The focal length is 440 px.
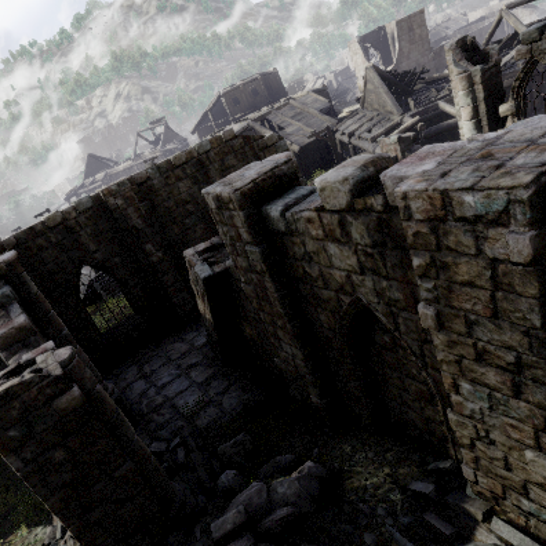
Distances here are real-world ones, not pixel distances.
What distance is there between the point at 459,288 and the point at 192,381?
1087cm

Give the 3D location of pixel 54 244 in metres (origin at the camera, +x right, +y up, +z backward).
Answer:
(-7.77, 0.99, -15.17)

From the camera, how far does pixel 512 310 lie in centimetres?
413

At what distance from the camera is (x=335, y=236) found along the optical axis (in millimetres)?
6294

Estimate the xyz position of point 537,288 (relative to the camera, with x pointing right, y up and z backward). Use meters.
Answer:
(2.17, -0.14, -3.83)

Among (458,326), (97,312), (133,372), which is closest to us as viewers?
(458,326)

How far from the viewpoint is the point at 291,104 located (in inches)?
1670

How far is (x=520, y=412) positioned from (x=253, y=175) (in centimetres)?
521

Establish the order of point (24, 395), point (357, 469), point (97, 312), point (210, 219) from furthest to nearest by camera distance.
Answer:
point (97, 312), point (210, 219), point (357, 469), point (24, 395)

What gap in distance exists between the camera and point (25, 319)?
9069 millimetres

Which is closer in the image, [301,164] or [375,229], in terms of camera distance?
[375,229]

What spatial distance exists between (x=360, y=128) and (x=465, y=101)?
14294mm

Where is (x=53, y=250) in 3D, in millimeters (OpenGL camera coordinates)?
(-7826, 801, -15175)

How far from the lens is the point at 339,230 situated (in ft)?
20.2

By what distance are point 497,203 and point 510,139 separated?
43.3 inches

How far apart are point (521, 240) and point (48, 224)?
591 inches

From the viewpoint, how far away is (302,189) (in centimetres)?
749

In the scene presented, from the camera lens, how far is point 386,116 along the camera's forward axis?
102 feet

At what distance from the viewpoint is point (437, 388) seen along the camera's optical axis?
20.5 feet

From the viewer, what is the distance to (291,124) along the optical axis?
132 feet

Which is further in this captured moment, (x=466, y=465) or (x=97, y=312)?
(x=97, y=312)

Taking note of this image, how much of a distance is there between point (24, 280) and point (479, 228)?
10.6 m

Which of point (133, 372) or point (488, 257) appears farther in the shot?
point (133, 372)
